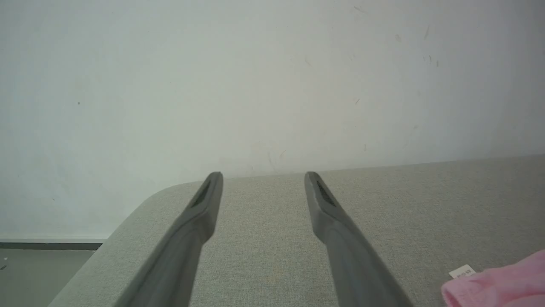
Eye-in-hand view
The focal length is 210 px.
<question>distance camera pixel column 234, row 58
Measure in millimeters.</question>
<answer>511 mm</answer>
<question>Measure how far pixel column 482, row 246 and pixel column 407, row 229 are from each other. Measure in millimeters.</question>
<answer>76 mm</answer>
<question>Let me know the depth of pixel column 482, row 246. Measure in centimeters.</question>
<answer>22.5 cm</answer>
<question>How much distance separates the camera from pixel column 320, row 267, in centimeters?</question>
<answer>23.3 cm</answer>
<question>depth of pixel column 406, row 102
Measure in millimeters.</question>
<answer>537 mm</answer>
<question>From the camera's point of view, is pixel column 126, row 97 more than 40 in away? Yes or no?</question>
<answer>no</answer>
